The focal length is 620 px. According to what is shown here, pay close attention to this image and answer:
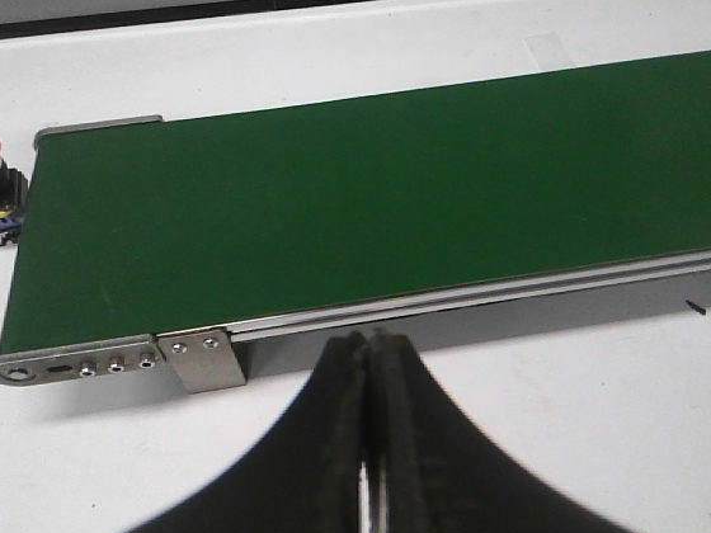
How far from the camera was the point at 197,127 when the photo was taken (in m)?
0.387

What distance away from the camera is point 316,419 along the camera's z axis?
8.8 cm

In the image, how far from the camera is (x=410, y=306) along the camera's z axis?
1.066 ft

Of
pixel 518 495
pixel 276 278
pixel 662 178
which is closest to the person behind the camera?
pixel 518 495

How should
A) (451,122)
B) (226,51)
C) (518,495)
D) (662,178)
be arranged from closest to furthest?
(518,495)
(662,178)
(451,122)
(226,51)

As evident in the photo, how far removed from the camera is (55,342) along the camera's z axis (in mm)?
310

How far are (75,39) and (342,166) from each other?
323mm

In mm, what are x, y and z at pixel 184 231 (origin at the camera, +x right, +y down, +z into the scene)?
(-94, -19, 344)

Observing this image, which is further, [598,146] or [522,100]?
[522,100]

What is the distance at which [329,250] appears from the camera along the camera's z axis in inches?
13.14

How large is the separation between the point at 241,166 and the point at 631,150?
231 mm

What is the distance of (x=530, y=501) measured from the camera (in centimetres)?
6.8

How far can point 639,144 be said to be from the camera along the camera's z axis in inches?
14.40

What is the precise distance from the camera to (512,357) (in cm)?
37.2

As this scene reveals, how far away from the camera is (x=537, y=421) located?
1.151 ft

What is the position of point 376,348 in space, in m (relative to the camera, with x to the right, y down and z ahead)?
(0.004, 0.015, 0.112)

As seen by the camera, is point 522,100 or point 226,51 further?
point 226,51

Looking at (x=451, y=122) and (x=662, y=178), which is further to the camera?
(x=451, y=122)

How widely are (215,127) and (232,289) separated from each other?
0.394ft

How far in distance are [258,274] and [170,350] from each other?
0.188 ft

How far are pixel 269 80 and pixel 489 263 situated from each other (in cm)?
27.4

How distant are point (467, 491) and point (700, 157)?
354 mm

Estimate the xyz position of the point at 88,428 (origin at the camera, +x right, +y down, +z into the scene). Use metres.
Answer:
(-0.149, 0.090, 0.358)
